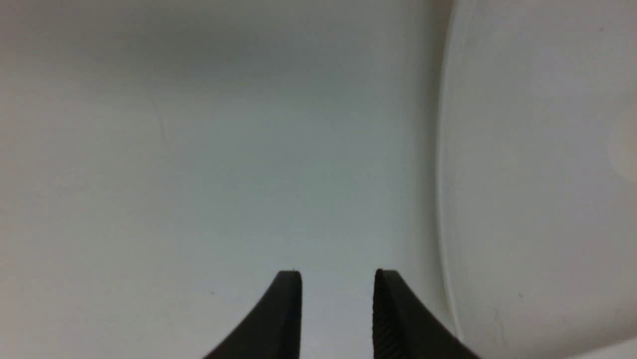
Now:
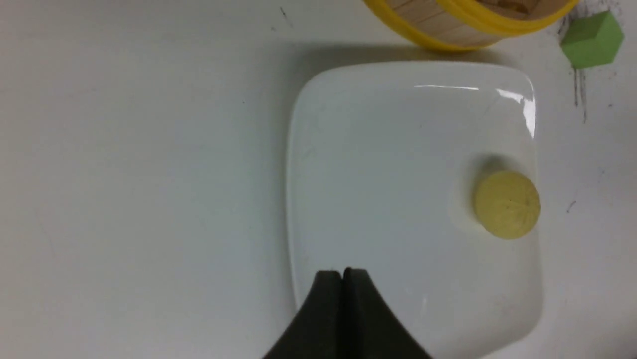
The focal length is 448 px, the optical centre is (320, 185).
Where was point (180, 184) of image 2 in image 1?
[320, 77]
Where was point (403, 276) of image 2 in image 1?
[565, 229]
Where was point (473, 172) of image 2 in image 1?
out of view
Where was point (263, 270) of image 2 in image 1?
[405, 198]
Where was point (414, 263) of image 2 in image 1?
[579, 214]
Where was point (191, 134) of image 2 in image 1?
[337, 15]
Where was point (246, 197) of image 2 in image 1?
[393, 104]
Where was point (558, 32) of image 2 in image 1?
out of view
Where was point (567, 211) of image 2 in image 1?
out of view
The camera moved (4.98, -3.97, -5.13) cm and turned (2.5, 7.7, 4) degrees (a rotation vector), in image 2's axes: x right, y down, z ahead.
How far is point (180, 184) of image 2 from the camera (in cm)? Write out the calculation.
In image 1: (320, 77)
Lens distortion: small
With the camera's turn undone = (320, 77) rotated by (-2.5, -7.7, -4) degrees = (253, 99)
Parallax in y = 99 - 184 = -85 px
Pixels from centre = 99 - 185 = -86 px
Depth = (focal length × move down - pixels from centre × move ahead) / parallax = (448 × (-3.97) - (-86) × (-5.13)) / (-85) = (-1778.56 - 441.18) / (-85) = -2219.74 / (-85) = 26.1 cm
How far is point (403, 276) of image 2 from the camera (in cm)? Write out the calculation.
In image 1: (565, 229)
Lens distortion: small
With the camera's turn undone = (565, 229) rotated by (-2.5, -7.7, -4) degrees = (496, 231)
Parallax in x = 496 - 403 = 93 px
Pixels from centre = 496 - 320 = 176 px
Depth = (focal length × move right - pixels from centre × move ahead) / parallax = (448 × 4.98 - 176 × (-5.13)) / 93 = (2231.04 - (-902.88)) / 93 = 3133.92 / 93 = 33.7 cm
